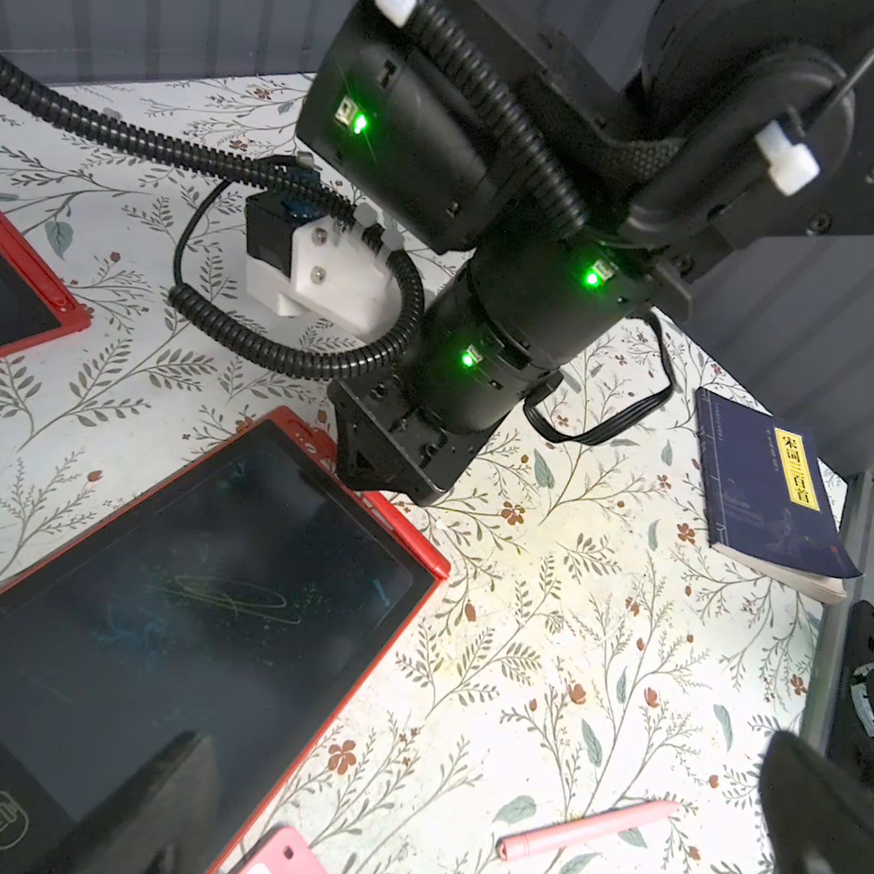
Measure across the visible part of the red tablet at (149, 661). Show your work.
Physical size: about 14.4 cm
Endpoints: (71, 543), (253, 819)
Size in pixels = sqrt((253 - 71)^2 + (819 - 543)^2) = 331 px
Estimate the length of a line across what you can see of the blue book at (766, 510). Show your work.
Physical size: about 19.0 cm
Endpoints: (723, 397), (796, 589)
Size in pixels = sqrt((796 - 723)^2 + (589 - 397)^2) = 205 px
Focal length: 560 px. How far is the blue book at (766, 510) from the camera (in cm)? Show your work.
Distance from the camera = focal length * physical size / size in pixels = 560 * 19.0 / 205 = 51.9 cm
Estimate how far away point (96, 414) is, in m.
0.302
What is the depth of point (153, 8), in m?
0.466
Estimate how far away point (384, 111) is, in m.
0.153
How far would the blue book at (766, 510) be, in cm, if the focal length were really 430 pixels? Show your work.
Distance from the camera = focal length * physical size / size in pixels = 430 * 19.0 / 205 = 39.9 cm
